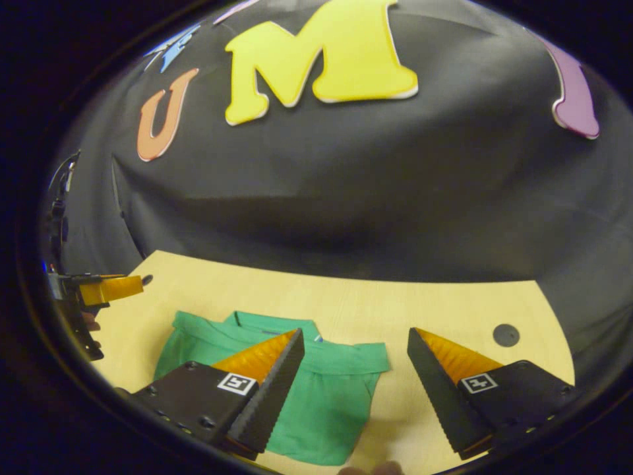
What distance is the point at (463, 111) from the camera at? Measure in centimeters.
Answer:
It's 18.2 cm away.
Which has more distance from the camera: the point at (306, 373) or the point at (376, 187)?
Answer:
The more distant is the point at (376, 187).
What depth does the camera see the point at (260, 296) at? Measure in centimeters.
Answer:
Somewhere near 38.0 cm.
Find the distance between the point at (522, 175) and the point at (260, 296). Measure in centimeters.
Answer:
Best guess: 51.4 cm.
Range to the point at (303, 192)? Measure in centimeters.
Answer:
Estimated at 35.7 cm.
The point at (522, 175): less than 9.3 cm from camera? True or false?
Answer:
false
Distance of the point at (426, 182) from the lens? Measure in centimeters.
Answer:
Depth: 27.1 cm.
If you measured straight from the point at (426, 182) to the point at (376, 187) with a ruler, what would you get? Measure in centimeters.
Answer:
Somewhere around 7.8 cm.
